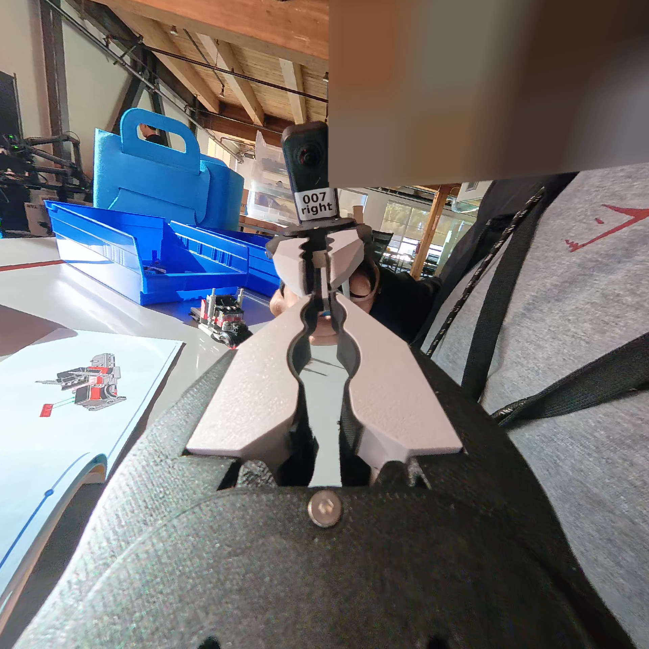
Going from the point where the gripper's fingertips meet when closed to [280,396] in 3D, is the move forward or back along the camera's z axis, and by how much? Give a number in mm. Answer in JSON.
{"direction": "back", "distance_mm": 75}

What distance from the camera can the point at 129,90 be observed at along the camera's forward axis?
16.301ft

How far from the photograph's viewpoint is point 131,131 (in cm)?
64.5

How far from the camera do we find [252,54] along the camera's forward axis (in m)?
4.513

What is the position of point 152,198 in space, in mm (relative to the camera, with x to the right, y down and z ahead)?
(-439, -322, 698)

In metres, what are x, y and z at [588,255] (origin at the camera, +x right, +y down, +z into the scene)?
(0.153, -0.040, 0.158)

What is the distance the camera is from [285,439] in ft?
0.230

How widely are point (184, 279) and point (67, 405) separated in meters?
0.264

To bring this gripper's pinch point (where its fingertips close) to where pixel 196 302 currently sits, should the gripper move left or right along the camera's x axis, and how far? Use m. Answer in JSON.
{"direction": "left", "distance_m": 0.224}

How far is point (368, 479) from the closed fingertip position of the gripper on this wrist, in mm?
140

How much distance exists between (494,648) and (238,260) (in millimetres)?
581

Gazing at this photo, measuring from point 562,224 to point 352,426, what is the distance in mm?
215

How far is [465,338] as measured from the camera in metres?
0.240

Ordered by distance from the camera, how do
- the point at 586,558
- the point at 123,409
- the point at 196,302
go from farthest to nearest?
the point at 196,302
the point at 123,409
the point at 586,558

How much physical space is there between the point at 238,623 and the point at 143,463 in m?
0.038

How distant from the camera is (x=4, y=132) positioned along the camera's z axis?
123.98 inches

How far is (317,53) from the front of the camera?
10.285 feet

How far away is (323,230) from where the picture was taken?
0.243 meters

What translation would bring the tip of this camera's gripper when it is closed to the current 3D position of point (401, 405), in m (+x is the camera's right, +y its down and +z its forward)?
(0.021, 0.038, -0.078)

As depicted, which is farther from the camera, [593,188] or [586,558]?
[593,188]

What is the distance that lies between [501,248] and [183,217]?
2.435 ft

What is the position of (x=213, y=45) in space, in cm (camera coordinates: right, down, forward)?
(-165.7, -418.2, 407.6)

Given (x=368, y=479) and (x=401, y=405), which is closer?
(x=401, y=405)

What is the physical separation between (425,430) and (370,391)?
1.7cm

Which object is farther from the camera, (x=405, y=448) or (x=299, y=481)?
(x=299, y=481)

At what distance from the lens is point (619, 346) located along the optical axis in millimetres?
126

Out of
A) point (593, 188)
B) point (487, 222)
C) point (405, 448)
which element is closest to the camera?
point (405, 448)
